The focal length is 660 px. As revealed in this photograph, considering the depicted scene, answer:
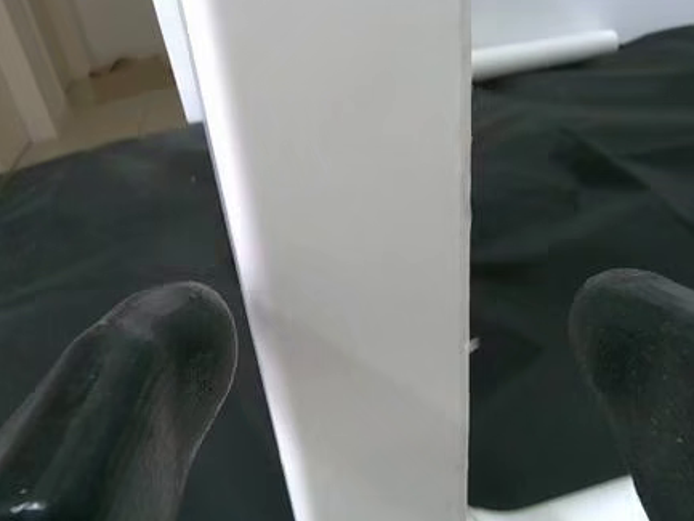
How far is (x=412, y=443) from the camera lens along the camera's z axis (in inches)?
4.75

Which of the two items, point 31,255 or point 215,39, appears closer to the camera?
point 215,39

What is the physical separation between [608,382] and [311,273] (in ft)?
0.15

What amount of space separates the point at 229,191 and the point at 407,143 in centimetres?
2.6

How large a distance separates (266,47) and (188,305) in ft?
0.12

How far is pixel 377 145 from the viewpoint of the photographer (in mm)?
94

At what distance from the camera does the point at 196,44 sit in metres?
0.09

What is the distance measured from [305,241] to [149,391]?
0.04 m

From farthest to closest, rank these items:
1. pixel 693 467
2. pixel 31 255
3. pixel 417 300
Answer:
pixel 31 255
pixel 417 300
pixel 693 467

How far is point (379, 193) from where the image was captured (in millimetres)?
97

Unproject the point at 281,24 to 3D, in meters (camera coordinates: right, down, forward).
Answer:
(-0.008, -0.030, 0.084)

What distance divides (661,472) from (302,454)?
6.1 cm

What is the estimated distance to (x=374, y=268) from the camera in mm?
102

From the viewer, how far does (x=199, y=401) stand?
0.300 feet

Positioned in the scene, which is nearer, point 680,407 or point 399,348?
point 680,407

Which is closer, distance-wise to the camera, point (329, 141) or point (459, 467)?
point (329, 141)

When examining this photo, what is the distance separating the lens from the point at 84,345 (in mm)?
73

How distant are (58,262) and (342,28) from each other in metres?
0.44

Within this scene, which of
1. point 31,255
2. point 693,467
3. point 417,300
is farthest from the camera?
point 31,255

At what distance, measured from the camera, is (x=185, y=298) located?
94 millimetres

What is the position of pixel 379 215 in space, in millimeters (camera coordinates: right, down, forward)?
(5, -7, 99)

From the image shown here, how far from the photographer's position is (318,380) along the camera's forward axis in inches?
4.34

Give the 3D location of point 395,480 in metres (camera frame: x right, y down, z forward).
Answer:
(0.009, 0.042, 0.126)
